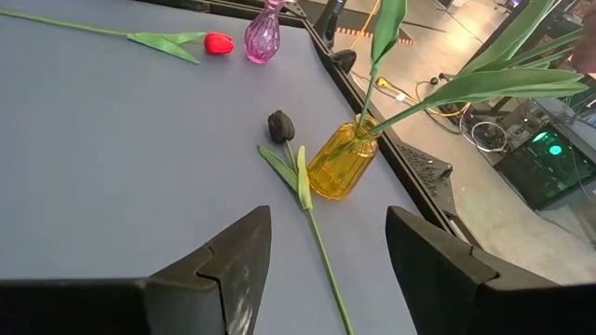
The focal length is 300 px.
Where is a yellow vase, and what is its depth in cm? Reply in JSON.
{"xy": [340, 162], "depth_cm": 36.8}
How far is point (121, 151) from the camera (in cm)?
32.8
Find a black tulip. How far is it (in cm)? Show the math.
Pixel: (280, 126)
Edge pixels: (274, 112), (286, 142)
Size in pixels = √((286 − 274)² + (142 − 112)²) = 32 px
True size ≈ 4.5 cm
Depth = focal length × true size ÷ size in pixels = 300 × 4.5 ÷ 32 = 42.2 cm
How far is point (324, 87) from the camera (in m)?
0.566
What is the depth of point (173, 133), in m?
0.370
